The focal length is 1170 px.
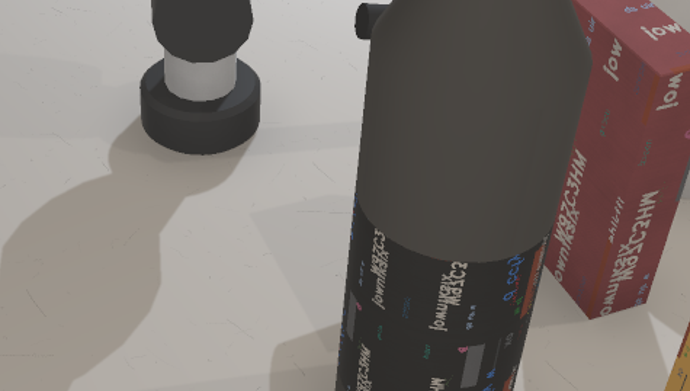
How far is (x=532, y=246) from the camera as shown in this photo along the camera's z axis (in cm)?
49.7

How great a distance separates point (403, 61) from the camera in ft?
1.464

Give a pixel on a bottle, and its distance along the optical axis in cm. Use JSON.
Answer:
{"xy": [458, 183], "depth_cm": 46.1}

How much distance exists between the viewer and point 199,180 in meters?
0.753

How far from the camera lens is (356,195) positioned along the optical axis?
0.514m

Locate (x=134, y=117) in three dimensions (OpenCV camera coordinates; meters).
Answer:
(-0.145, -0.054, 0.800)

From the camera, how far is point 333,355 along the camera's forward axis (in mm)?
649

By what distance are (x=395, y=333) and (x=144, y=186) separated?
10.86 inches

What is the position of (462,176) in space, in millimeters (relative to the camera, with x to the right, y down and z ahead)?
(46, -7, 458)

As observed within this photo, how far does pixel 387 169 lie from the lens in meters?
0.476

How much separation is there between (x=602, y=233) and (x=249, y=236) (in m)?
0.209

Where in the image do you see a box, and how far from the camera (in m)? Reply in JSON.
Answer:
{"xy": [628, 147], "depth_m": 0.612}

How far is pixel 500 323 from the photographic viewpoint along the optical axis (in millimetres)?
519

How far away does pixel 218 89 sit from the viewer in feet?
2.494
